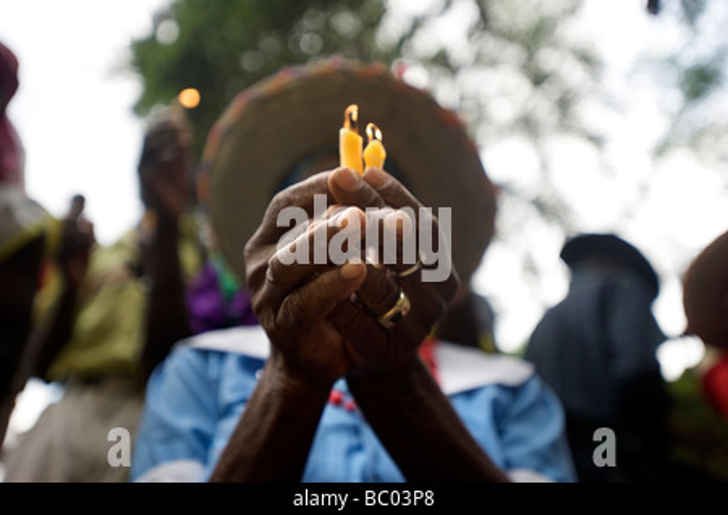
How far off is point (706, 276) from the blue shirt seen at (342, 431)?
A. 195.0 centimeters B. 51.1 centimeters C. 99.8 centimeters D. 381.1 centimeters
B.
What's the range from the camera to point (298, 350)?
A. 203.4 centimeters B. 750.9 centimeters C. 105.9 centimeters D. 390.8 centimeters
C.
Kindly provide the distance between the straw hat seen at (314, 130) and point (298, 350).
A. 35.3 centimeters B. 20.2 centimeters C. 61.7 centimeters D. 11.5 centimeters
A.
